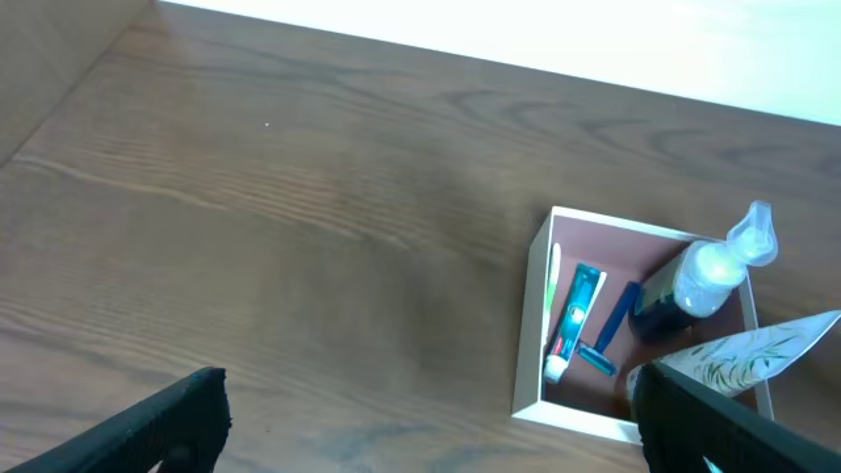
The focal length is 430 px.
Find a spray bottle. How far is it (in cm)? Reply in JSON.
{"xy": [687, 289], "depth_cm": 37.2}
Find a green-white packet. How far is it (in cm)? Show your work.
Location: (743, 359)
Edge pixels: (748, 331), (763, 380)
Apparent span = √((763 − 748)² + (380 − 331)²) = 51 px
Real span ≈ 3.7 cm
Distance from the camera = focal length × real span / apparent span = 430 × 3.7 / 51 = 31.2 cm
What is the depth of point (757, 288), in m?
0.49
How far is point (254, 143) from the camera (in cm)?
55.9
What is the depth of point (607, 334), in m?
0.45
